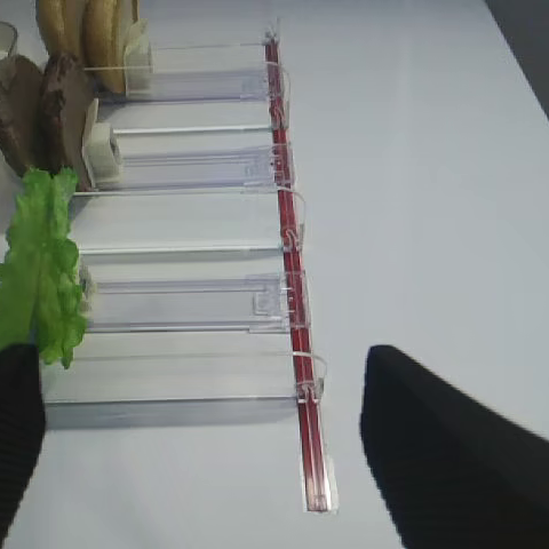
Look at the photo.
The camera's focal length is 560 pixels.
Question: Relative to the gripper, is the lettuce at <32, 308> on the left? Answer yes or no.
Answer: Yes

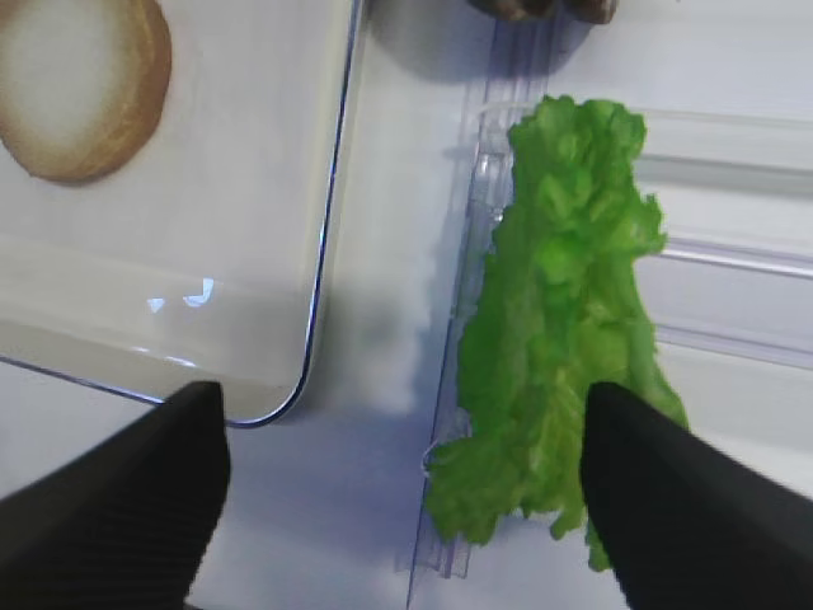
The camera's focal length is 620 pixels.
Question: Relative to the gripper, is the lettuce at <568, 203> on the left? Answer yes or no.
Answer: No

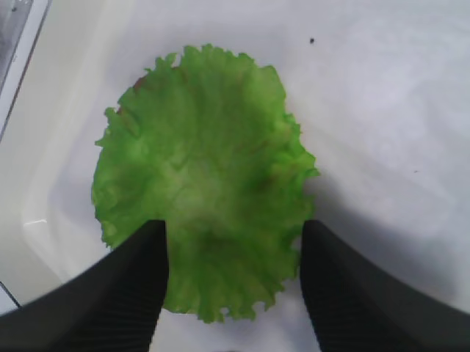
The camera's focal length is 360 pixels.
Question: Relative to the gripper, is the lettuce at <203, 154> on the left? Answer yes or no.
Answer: Yes

